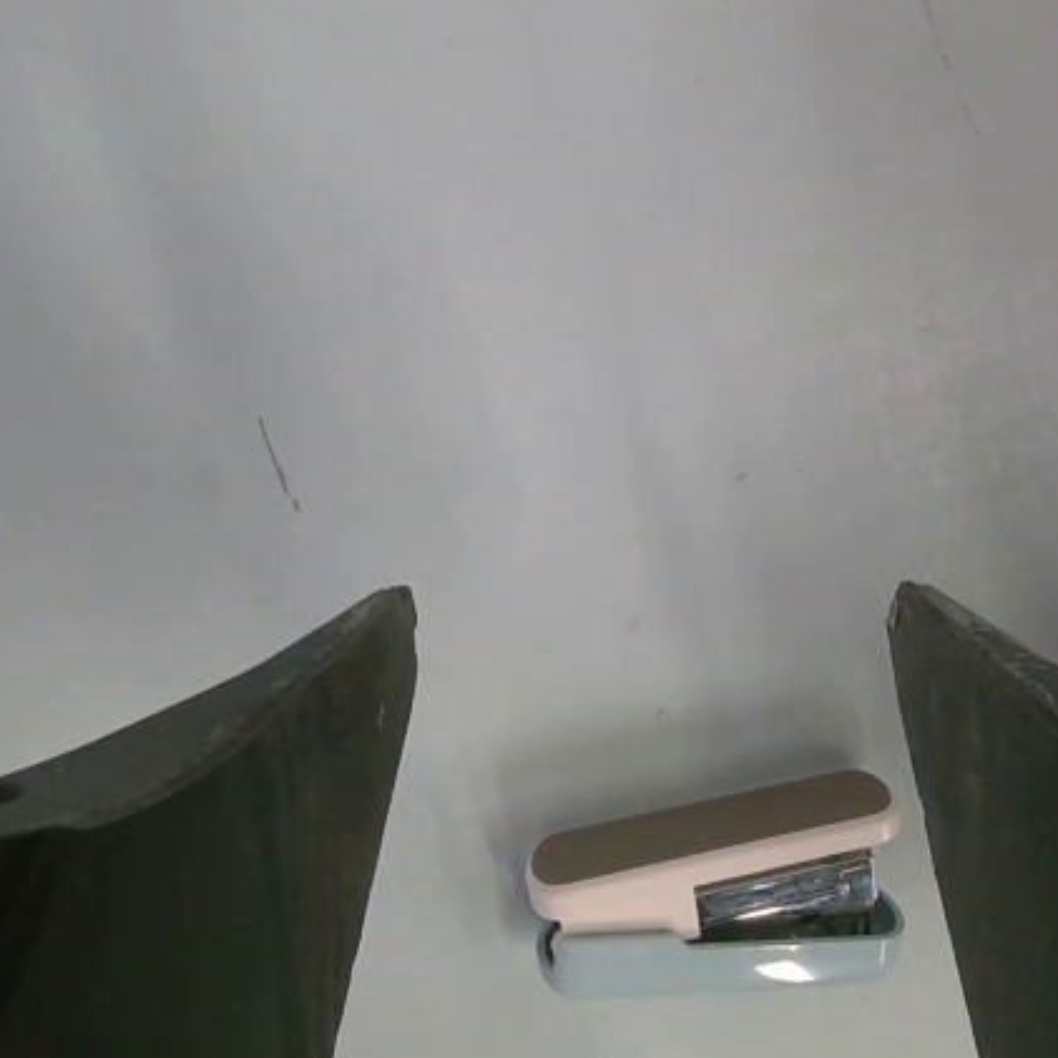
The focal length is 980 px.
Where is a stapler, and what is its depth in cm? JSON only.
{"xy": [740, 893], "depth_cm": 27.2}
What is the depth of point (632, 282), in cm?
25.9
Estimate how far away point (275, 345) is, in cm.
24.8
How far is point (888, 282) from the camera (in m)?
0.27
